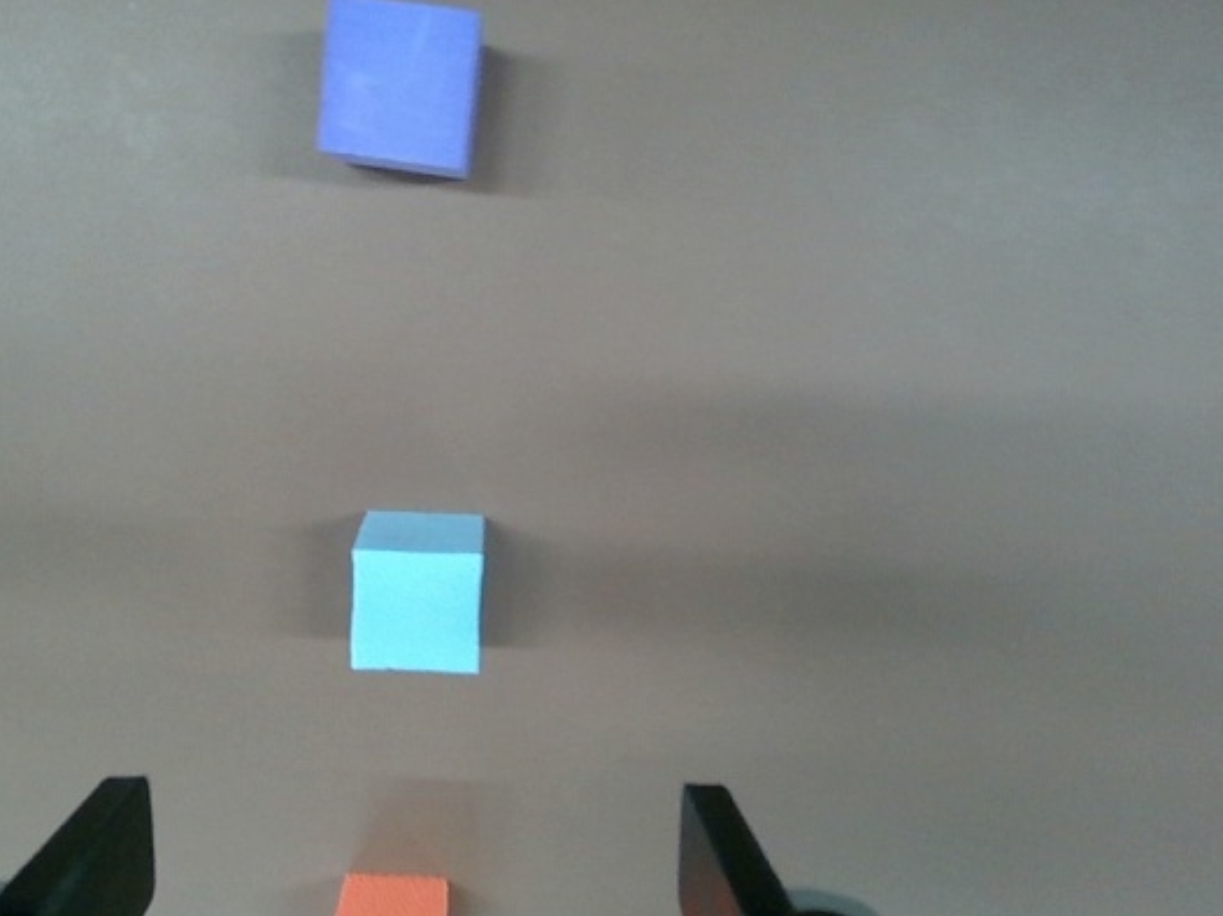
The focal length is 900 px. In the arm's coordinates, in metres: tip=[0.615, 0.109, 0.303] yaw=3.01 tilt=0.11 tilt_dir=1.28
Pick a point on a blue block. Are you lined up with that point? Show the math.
Blue block: pixel (398, 105)
Where the gripper would land: (468, 456)
Offset right in the image: about -0.024 m
Offset up in the image: about 0.159 m
Image right, in the arm's axes = (cos(yaw), sin(yaw)) = (cos(3.01), sin(3.01)) = (-0.991, 0.131)
Image up, in the arm's axes = (-sin(yaw), cos(yaw)) = (-0.131, -0.991)
Move = offset right * image right + offset up * image up = -0.024 * (-0.991, 0.131) + 0.159 * (-0.131, -0.991) = (0.003, -0.161) m
New position = tip + move = (0.615, 0.109) + (0.003, -0.161) = (0.618, -0.052) m
Length of the move = sqrt(0.003^2 + (-0.161)^2) = 0.161 m
Lined up (within 0.02 m)? 0.161 >= 0.02, so no
